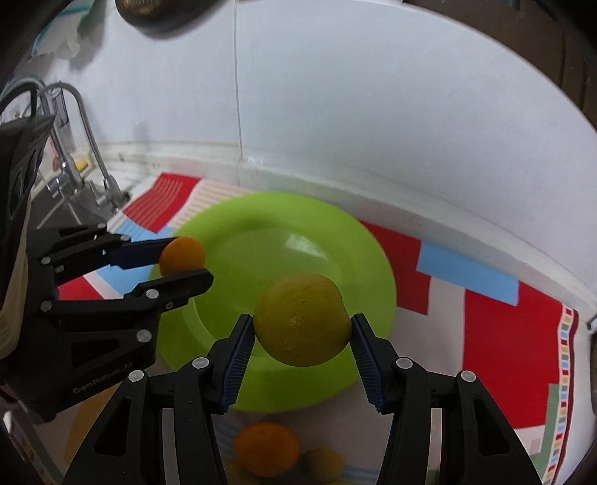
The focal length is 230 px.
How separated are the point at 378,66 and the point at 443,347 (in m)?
0.254

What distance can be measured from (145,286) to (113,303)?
0.072 feet

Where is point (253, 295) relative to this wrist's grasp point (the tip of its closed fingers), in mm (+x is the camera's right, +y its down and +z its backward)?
(-43, -3, -64)

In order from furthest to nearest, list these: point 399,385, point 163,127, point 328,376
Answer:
point 163,127 → point 328,376 → point 399,385

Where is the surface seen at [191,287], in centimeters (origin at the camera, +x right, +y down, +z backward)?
(-6.9, 1.9, -13.1)

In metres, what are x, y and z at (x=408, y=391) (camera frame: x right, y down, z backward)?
(0.033, 0.042, -0.057)

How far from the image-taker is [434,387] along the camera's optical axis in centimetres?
6.1

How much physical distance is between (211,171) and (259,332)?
0.829ft

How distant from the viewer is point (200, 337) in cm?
16.1

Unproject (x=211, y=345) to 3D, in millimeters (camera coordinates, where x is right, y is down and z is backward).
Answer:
(-71, 69, -159)

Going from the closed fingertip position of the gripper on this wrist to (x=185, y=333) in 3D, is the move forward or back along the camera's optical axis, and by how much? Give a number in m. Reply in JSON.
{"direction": "forward", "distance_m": 0.029}

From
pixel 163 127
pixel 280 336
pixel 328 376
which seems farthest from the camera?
pixel 163 127

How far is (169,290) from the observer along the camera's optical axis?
11.3 cm

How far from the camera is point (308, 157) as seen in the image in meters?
0.237

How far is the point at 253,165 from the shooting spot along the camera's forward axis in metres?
0.258

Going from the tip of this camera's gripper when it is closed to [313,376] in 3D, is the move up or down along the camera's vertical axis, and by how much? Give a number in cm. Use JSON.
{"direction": "down", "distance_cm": 4.7}

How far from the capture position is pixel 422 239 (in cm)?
23.3

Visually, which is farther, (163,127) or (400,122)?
(163,127)

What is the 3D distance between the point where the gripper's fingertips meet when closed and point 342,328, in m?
0.034

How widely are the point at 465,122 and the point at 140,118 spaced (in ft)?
1.451

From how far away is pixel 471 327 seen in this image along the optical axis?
17.9 cm

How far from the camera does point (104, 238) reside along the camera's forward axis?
114mm

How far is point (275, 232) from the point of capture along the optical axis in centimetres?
23.2

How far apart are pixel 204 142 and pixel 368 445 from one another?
0.375 metres

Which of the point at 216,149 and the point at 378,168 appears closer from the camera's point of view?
the point at 378,168

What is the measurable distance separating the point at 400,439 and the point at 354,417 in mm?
123
